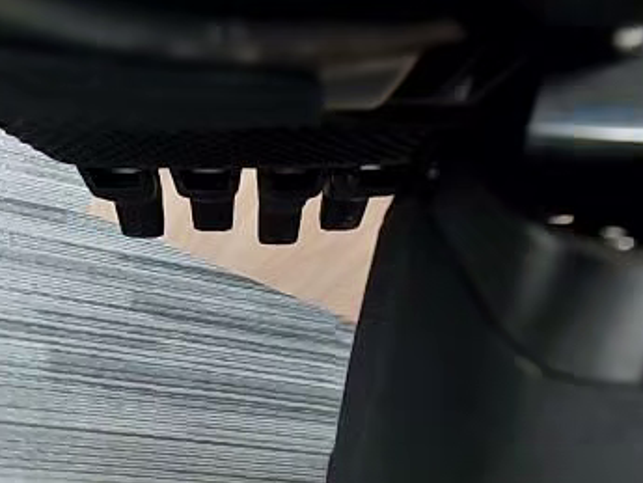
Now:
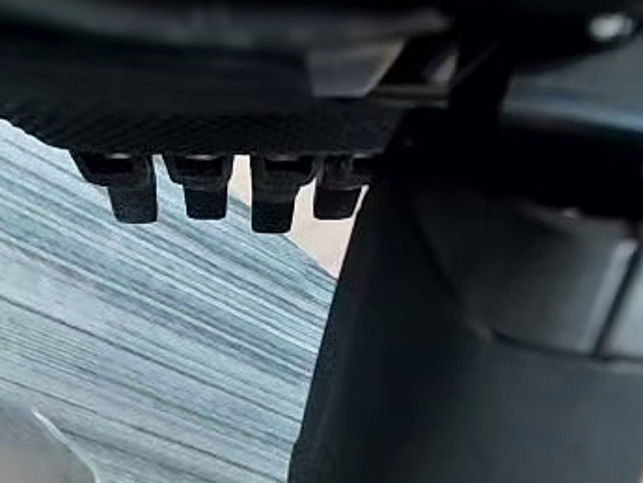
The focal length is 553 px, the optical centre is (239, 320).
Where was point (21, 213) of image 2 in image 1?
[93, 356]
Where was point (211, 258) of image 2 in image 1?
[256, 340]
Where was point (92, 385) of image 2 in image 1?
[189, 482]
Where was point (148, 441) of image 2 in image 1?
out of view
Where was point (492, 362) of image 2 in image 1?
on the gripper
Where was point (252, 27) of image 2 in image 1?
on the gripper
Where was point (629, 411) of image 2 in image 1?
on the gripper
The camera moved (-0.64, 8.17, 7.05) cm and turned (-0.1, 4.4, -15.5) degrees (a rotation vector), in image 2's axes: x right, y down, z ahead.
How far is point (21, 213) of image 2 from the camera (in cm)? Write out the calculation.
In image 1: (93, 356)
Lens distortion: small
With the camera's turn undone = (93, 356) rotated by (0.1, -4.4, 15.5) degrees = (43, 309)
Disparity in y = 309 - 213 = 96 px
Pixels from centre = 309 - 320 = -11 px
Depth = (focal length * move down - pixels from centre * move ahead) / disparity = (553 * 8.17 - (-11) * 7.05) / 96 = (4518.01 - (-77.55)) / 96 = 4595.56 / 96 = 47.9 cm
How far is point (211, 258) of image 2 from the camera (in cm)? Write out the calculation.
In image 1: (256, 340)
Lens distortion: small
With the camera's turn undone = (256, 340) rotated by (0.1, -4.4, 15.5) degrees = (208, 337)
Disparity in y = 337 - 258 = 79 px
Pixels from centre = 337 - 320 = 17 px
Depth = (focal length * move down - pixels from centre * move ahead) / disparity = (553 * 8.17 - 17 * 7.05) / 79 = (4518.01 - 119.85) / 79 = 4398.16 / 79 = 55.7 cm
